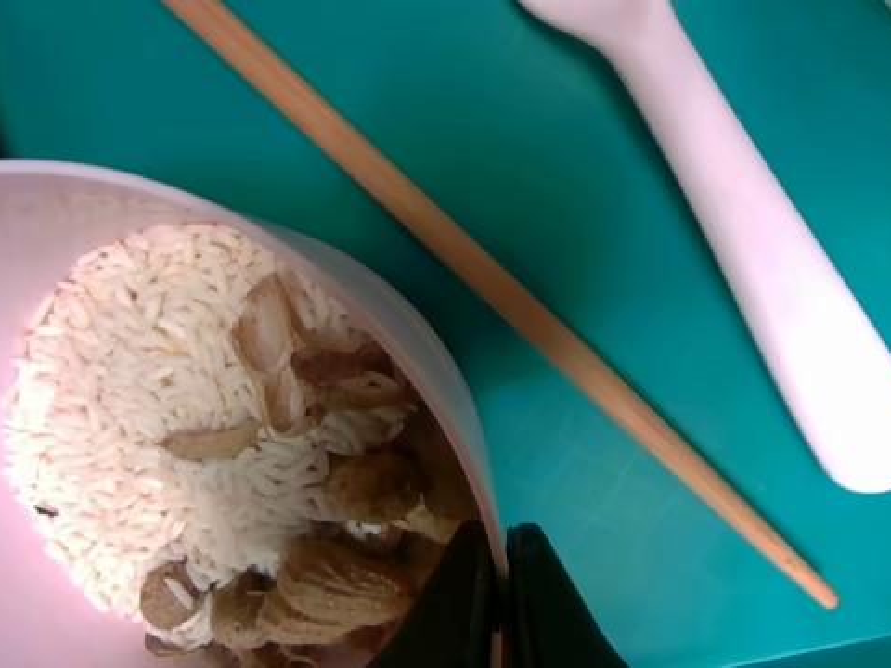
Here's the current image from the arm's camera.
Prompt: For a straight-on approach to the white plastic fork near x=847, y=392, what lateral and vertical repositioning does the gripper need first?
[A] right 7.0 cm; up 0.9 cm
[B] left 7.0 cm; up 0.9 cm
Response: [A]

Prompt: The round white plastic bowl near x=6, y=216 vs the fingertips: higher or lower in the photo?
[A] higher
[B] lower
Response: [A]

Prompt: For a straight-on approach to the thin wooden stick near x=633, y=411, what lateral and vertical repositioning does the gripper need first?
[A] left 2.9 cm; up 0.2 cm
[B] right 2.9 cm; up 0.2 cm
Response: [B]

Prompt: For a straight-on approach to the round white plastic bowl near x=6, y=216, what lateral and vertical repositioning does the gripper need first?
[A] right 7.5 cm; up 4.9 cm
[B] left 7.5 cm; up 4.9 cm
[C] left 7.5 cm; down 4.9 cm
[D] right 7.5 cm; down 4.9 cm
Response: [B]

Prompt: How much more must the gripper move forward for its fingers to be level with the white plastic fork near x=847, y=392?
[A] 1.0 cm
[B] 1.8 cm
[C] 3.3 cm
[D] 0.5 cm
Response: [C]

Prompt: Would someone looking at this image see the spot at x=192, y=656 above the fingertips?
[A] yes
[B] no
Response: [B]

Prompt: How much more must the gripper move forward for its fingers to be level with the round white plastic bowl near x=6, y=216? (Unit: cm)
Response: 1.9 cm

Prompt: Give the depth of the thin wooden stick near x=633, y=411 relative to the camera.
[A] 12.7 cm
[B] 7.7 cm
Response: [A]

